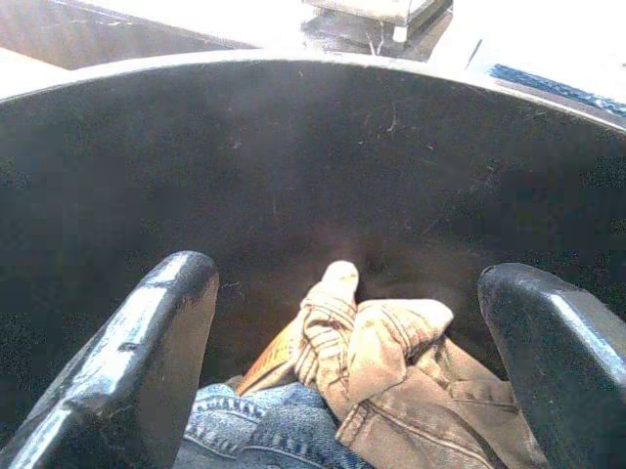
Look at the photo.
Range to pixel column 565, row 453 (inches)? 2.8
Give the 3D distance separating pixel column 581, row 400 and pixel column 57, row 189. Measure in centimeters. 18.9
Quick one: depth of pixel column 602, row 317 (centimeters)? 6.8
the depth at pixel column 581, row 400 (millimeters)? 66
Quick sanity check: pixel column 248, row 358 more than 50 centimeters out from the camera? No.
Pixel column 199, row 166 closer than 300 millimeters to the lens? Yes.
